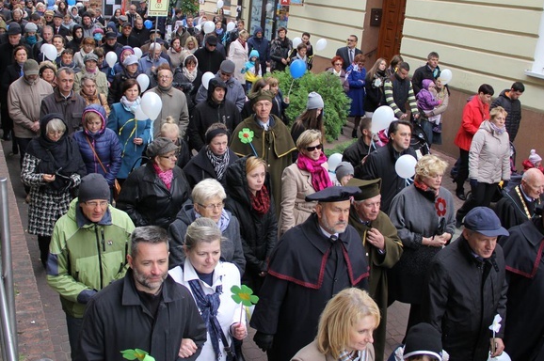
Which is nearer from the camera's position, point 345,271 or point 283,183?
point 345,271

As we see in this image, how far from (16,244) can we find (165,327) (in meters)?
3.05

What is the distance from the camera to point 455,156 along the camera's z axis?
1270 cm

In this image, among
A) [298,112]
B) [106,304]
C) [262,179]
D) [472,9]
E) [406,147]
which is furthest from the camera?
[472,9]

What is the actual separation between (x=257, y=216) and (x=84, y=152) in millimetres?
2369

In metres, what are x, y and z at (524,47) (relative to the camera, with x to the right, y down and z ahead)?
(4.65, -2.45, 11.31)

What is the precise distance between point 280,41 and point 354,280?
12769mm

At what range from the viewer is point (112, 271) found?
4.31m

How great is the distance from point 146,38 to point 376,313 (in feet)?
46.5

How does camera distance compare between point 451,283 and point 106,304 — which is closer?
point 106,304

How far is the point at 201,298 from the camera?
3.87 metres

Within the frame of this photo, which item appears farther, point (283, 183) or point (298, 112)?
point (298, 112)

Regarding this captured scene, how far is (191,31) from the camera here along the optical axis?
17903 millimetres

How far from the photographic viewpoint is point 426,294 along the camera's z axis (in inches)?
172

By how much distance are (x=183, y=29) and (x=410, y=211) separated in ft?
43.7

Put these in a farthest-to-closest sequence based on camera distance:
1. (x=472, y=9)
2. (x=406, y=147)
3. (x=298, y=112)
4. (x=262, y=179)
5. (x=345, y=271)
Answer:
(x=472, y=9)
(x=298, y=112)
(x=406, y=147)
(x=262, y=179)
(x=345, y=271)

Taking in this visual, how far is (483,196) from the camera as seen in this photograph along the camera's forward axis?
832 centimetres

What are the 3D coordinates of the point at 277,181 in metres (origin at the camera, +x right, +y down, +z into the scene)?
(0.06, 0.02, 7.04)

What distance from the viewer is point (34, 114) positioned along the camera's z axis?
8.63 meters

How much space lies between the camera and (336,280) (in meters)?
4.16

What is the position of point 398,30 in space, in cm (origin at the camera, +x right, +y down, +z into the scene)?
(327, -388, 1579)

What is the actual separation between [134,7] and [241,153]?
15.5 m

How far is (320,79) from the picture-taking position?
1101 centimetres
